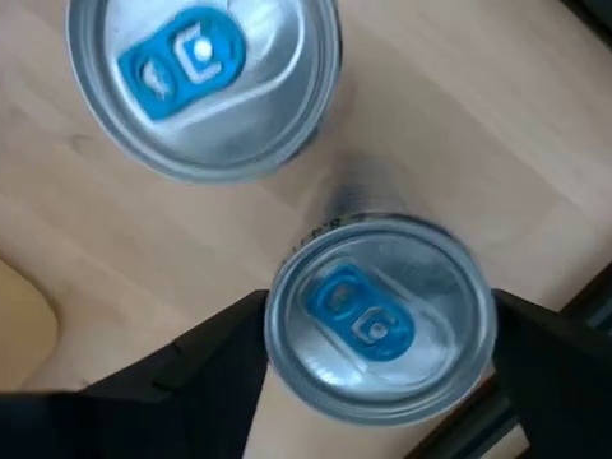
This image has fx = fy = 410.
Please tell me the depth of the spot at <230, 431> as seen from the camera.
7.8 centimetres
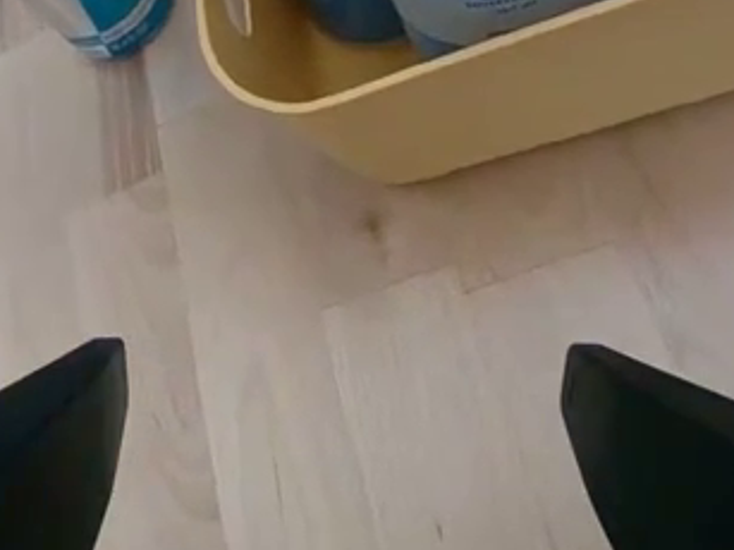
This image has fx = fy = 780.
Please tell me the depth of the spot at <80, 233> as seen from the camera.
29.7 centimetres
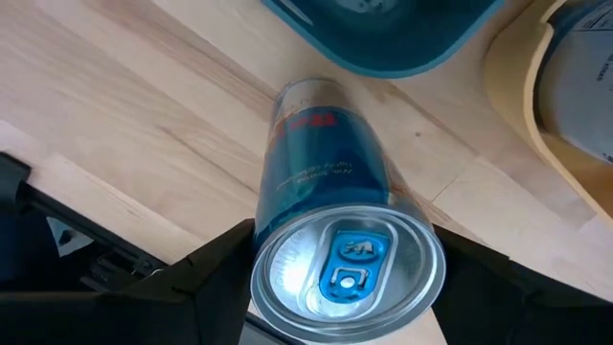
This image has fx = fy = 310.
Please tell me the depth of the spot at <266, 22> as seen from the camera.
18.8 centimetres
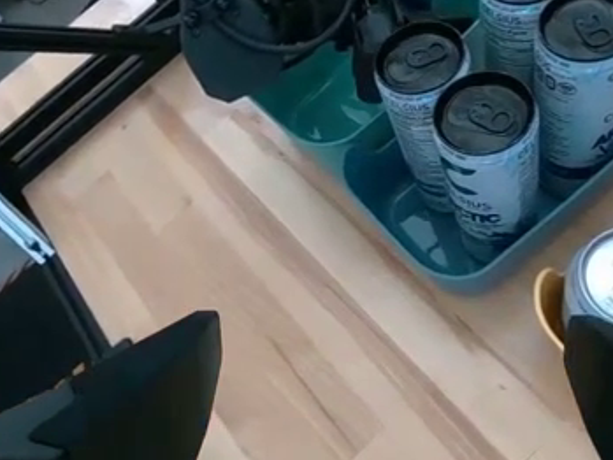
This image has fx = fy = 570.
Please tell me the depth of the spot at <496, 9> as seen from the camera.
33.7 centimetres
